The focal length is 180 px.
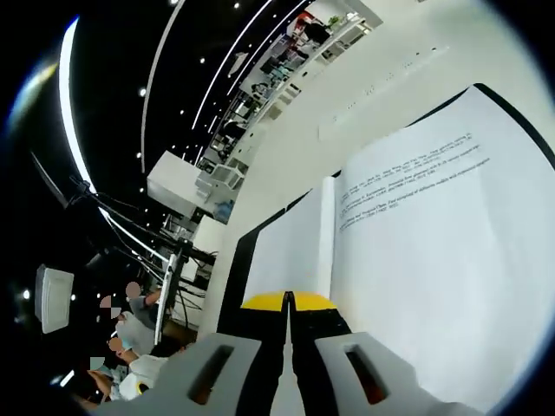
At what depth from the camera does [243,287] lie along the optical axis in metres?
0.28

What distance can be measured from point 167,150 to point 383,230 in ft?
17.71

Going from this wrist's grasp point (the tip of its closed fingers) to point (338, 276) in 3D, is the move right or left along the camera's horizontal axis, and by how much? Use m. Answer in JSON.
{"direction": "right", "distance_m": 0.035}

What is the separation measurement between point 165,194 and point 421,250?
16.048ft

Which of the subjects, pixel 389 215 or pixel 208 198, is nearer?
pixel 389 215

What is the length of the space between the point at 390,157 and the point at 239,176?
3.04 m

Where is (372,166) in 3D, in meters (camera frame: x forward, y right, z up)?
(0.143, 0.076, 0.039)

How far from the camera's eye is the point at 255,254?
0.30 metres

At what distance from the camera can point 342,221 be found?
0.15 meters

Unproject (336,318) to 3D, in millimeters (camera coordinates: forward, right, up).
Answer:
(72, 24, -49)

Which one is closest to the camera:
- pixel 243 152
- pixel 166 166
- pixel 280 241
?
pixel 280 241

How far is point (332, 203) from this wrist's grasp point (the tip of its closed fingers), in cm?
9.5

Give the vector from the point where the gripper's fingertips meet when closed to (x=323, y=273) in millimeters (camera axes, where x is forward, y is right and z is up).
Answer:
(15, 27, 12)

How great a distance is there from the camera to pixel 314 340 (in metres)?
0.06

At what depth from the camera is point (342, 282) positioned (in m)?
0.12

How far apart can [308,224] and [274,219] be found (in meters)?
0.11

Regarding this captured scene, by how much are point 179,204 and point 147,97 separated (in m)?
2.75

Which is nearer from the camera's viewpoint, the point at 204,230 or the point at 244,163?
the point at 204,230

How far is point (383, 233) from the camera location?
109mm

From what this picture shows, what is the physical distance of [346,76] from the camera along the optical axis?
0.35m

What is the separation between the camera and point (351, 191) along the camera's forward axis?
154mm

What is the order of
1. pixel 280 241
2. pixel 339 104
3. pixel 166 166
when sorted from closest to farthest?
pixel 280 241
pixel 339 104
pixel 166 166

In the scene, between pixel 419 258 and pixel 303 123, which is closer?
pixel 419 258

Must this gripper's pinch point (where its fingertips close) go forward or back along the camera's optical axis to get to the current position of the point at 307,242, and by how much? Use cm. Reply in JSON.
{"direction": "forward", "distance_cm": 5.7}

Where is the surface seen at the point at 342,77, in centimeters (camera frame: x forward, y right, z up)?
(36.6, 15.1, 35.2)

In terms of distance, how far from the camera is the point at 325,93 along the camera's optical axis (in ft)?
1.37

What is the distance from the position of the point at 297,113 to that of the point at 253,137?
6.556 feet
